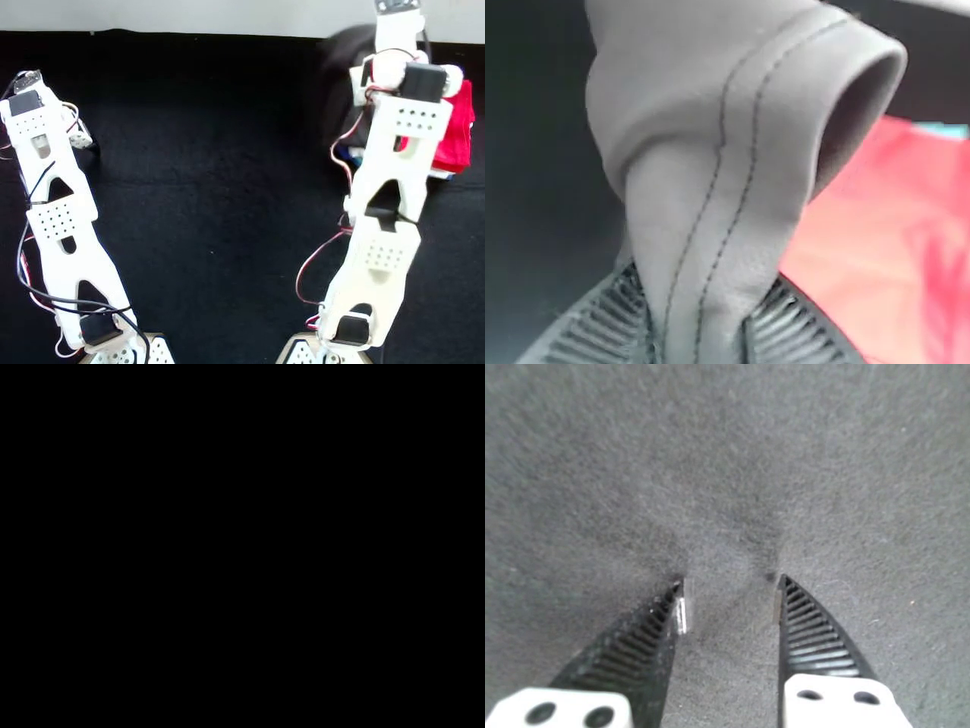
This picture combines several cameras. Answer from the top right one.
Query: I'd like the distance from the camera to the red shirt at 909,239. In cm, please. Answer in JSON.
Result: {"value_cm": 31.2}
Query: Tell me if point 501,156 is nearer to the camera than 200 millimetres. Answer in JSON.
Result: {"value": false}
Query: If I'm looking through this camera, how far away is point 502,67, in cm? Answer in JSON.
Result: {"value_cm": 30.6}
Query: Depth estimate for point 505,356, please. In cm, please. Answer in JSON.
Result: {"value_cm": 27.0}
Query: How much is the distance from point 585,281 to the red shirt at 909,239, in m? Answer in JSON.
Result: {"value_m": 0.218}
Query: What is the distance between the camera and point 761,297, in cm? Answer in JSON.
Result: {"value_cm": 12.4}
